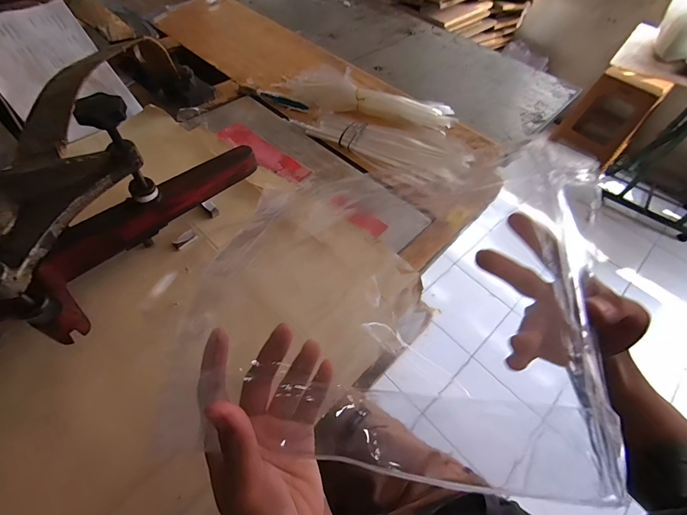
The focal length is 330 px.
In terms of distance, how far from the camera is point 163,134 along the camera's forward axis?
19.58 inches

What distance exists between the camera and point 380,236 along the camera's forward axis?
0.415m

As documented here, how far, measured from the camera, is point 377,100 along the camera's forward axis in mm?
568

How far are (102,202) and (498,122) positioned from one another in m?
0.671

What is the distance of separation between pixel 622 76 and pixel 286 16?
211.3 cm

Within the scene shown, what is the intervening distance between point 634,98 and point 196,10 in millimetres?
2491

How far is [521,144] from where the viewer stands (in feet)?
1.970

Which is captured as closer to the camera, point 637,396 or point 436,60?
point 637,396

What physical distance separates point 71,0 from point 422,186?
64.5 centimetres

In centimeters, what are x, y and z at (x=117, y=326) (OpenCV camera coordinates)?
(-22.3, 6.9, 32.6)

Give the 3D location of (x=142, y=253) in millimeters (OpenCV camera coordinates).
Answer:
(-231, -5, 379)

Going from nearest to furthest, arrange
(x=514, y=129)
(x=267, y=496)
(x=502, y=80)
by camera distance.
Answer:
(x=267, y=496) < (x=514, y=129) < (x=502, y=80)

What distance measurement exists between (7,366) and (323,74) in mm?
591

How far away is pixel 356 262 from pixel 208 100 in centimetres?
41.7

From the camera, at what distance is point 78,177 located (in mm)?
269

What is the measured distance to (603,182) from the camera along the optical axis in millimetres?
2311

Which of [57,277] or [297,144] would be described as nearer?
[57,277]

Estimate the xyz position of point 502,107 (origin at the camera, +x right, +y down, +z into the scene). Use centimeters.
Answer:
(32.7, -30.9, 67.8)

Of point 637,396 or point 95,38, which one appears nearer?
point 637,396

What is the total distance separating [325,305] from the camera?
1.252 feet

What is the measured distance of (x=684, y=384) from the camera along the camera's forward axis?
4.898 ft

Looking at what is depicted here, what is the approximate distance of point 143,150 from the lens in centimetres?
46.2

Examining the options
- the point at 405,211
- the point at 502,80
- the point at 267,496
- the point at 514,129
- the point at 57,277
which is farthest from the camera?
the point at 502,80
